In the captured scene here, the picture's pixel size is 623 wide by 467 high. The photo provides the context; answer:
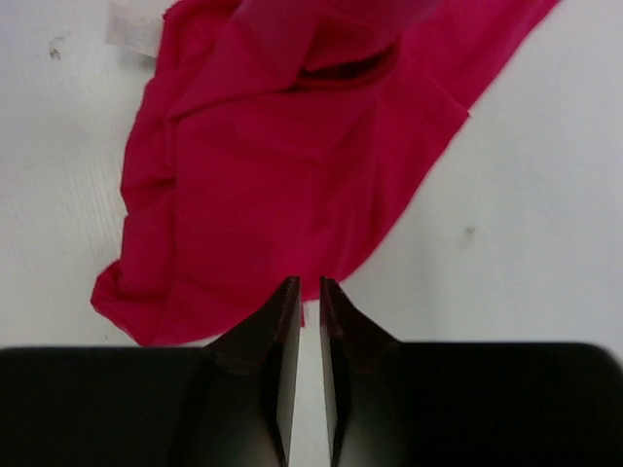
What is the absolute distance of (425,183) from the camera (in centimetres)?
33.1

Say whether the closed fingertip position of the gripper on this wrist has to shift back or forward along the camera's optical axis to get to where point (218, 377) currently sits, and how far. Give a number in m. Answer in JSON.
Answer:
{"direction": "back", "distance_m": 0.107}

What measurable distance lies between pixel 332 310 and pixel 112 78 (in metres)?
0.268

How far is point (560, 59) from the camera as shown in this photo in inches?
13.36

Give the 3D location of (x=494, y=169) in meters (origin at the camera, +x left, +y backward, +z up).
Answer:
(-0.167, -0.341, 0.056)

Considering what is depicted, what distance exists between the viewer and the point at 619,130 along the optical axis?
14.11 inches

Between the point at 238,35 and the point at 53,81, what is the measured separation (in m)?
0.141

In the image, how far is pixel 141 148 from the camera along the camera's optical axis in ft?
0.905

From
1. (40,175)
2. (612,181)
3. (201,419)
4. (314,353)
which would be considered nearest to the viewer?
(201,419)

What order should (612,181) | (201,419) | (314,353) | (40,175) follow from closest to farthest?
(201,419)
(40,175)
(314,353)
(612,181)

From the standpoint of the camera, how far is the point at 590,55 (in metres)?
0.344

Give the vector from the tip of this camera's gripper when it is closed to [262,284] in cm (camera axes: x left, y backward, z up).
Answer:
(3.5, -14.6, -2.0)

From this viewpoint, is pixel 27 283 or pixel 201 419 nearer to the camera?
pixel 201 419

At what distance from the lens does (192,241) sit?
0.922 ft

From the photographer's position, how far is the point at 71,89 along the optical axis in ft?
0.908

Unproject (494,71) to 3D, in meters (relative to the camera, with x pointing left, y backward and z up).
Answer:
(-0.159, -0.323, 0.136)

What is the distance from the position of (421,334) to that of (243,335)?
293 mm

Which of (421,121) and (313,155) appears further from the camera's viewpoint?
(421,121)

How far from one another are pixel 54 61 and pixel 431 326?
0.369 metres

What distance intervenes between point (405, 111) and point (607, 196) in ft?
0.739

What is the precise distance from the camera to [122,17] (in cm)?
27.5

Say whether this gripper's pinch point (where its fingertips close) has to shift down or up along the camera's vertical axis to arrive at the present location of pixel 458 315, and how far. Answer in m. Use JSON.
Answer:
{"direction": "down", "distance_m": 0.056}

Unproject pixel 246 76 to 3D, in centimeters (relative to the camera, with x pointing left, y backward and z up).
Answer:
(4.2, -26.1, 10.6)

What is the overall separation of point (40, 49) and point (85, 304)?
18.9cm

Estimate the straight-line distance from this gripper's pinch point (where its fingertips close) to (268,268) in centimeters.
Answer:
14.7

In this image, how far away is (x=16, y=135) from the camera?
274 mm

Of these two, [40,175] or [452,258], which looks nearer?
[40,175]
